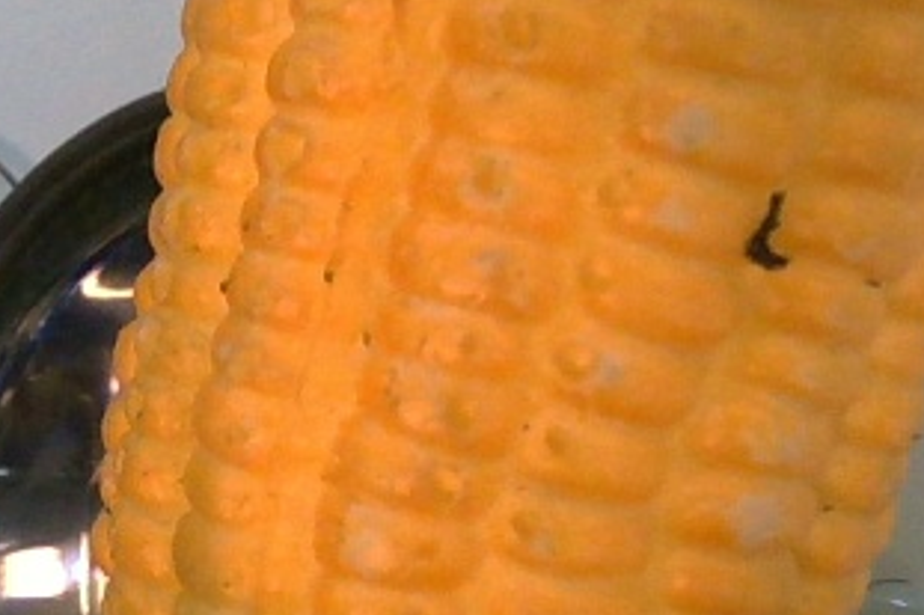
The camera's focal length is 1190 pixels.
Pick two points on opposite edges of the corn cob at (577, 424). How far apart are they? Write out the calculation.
True span ≈ 4.7 cm
Edge pixels: (135, 318), (894, 501)
Span in the image = √((894 - 135)² + (501 - 318)²) = 781 px
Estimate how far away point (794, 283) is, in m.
0.062
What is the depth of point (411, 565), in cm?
6.4
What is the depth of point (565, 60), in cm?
6.0
